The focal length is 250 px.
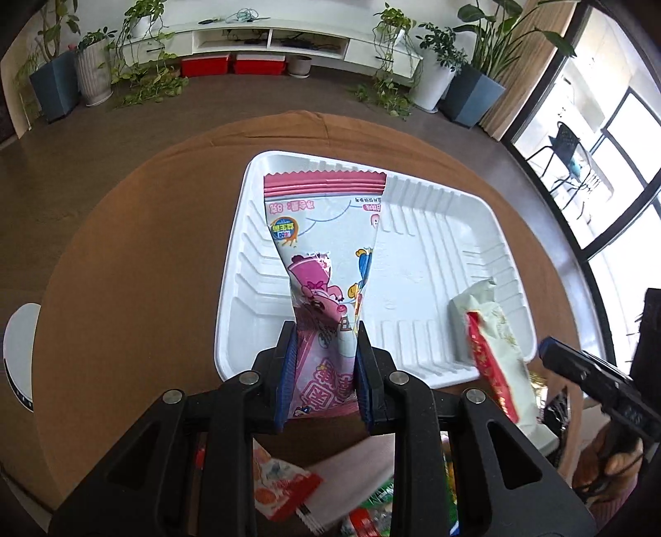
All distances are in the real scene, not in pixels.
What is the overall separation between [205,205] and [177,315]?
0.105 metres

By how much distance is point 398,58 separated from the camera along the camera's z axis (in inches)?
46.70

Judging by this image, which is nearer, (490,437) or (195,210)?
(490,437)

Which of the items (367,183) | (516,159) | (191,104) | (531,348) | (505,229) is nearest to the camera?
(367,183)

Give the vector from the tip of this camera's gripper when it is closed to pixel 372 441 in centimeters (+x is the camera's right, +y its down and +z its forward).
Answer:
(3.3, 8.1, 0.5)

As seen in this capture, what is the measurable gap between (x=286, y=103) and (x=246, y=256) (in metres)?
1.350

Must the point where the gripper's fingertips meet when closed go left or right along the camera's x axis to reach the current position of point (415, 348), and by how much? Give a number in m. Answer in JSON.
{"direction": "right", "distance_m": 0.077}

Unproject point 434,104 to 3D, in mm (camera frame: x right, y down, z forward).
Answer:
(850, -1216, 1515)

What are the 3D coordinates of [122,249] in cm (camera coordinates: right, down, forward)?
(-17.7, -1.4, 17.4)

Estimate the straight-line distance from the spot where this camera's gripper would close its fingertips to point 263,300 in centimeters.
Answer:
6.4

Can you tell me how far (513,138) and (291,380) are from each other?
2.802 meters

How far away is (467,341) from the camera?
183 millimetres

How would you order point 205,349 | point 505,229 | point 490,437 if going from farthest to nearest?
point 505,229, point 205,349, point 490,437

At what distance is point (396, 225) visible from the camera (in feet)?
0.828

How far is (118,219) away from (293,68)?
172.2 centimetres

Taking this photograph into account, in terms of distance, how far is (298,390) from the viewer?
0.101 m

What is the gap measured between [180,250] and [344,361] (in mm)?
165

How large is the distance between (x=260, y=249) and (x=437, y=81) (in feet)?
6.259

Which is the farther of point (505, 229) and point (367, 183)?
point (505, 229)

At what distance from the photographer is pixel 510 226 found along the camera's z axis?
319 millimetres

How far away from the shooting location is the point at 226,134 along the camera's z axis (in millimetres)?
269

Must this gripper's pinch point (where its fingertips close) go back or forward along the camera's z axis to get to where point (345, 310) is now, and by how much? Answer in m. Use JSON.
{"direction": "back", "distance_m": 0.034}

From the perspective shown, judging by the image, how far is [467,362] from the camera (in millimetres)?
180

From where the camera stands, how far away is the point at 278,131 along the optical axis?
28.8 cm

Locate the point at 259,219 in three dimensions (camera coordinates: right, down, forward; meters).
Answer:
(-0.047, -0.035, 0.188)

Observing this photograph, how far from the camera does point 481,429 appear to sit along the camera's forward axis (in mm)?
50

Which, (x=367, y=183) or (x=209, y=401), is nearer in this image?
(x=209, y=401)
